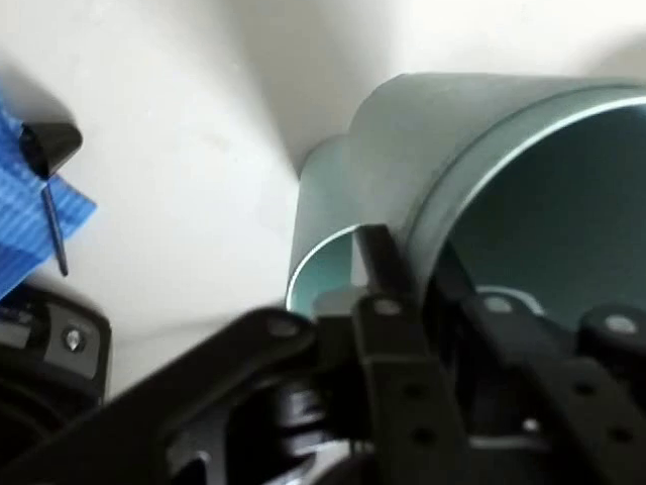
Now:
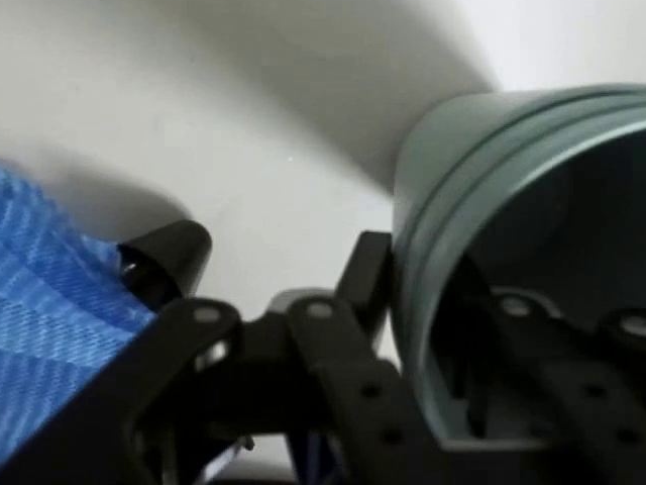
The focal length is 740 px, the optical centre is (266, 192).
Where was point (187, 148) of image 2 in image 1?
[86, 82]
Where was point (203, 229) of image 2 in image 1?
[79, 135]
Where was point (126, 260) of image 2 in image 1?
[24, 133]
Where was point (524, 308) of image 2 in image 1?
on the gripper
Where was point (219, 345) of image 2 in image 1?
on the gripper
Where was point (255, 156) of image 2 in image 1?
[126, 103]
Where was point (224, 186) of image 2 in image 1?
[101, 113]
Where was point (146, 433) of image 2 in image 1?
on the gripper
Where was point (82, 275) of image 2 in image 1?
out of view
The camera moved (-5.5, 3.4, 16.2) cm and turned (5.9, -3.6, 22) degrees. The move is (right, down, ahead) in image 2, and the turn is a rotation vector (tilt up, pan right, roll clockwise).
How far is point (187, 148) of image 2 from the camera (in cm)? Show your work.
Match in image 1: (86, 82)
Lens distortion: small
Without the rotation = (86, 82) rotated by (-5.9, 3.6, -22) degrees = (121, 223)
Parallax in y = 223 - 148 = 75 px
Pixels from centre = 223 - 192 = 31 px
Depth = (focal length * move down - pixels from centre * move ahead) / parallax = (740 * 3.4 - 31 * 16.2) / 75 = (2516 - 502.2) / 75 = 2013.8 / 75 = 26.9 cm
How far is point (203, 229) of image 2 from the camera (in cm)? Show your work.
Match in image 1: (79, 135)
Lens distortion: small
Without the rotation = (79, 135) rotated by (-5.9, 3.6, -22) degrees = (133, 274)
Parallax in x = 133 - 203 = -70 px
Pixels from centre = 133 - 266 = -133 px
Depth = (focal length * move right - pixels from centre * move ahead) / parallax = (740 * (-5.5) - (-133) * 16.2) / (-70) = (-4070 - (-2154.6)) / (-70) = -1915.4 / (-70) = 27.4 cm
